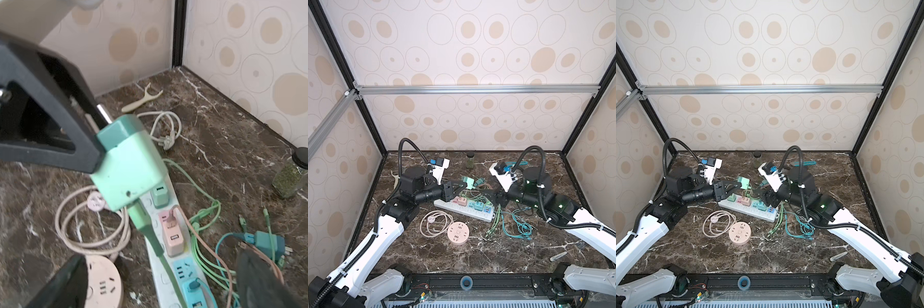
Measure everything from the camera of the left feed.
more remote of point column 226, row 143 and the plug at column 130, row 162 ... point column 226, row 143
which nearer point column 51, row 150 vs point column 260, row 227 ... point column 51, row 150
range to point column 48, row 199 (cm) ... 49
